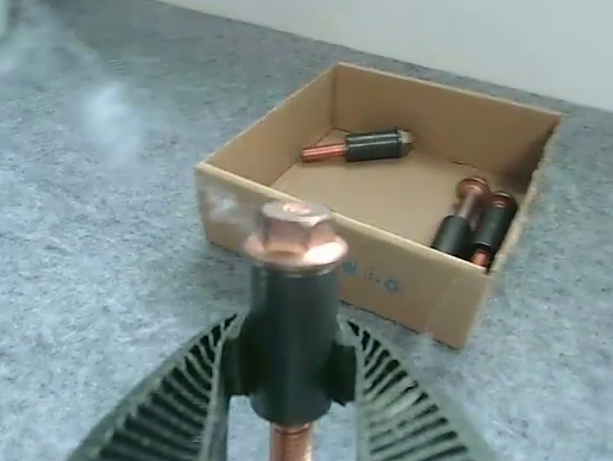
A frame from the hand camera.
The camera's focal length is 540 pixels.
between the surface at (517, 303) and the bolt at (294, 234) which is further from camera The surface at (517, 303) is deeper.
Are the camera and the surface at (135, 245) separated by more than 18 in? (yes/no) No.
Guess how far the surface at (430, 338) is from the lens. It's roughly 9.8 in from the lens.
